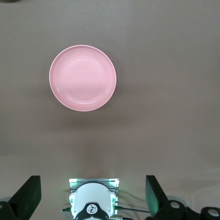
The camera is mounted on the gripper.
how far in front of the tool tip is the pink plate located at (83, 77), along the approach
Measure in m. No need to be exact. Digits only.
0.40

Sideways move to line up with the pink plate located at (83, 77), please. Measure in m. No need to be exact.
0.06 left

